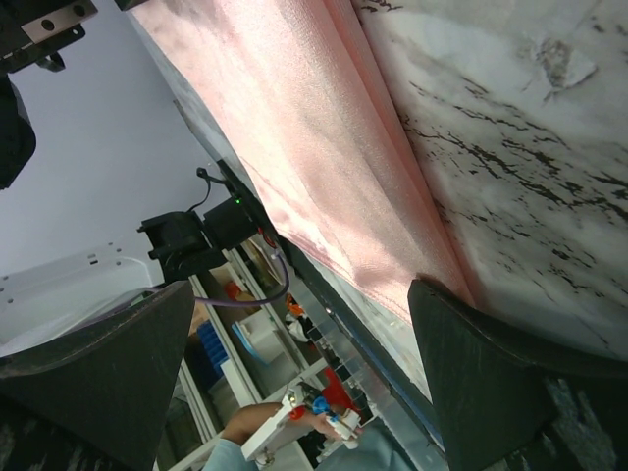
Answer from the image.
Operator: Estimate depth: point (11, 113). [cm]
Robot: Approx. 27.8 cm.
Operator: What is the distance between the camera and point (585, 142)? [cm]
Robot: Approx. 5.7 cm.
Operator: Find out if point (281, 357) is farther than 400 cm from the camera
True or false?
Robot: False.
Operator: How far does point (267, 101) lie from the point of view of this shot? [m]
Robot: Approx. 0.171 m.
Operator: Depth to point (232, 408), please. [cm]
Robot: Approx. 227.5 cm.
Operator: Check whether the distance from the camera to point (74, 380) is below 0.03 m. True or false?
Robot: False.
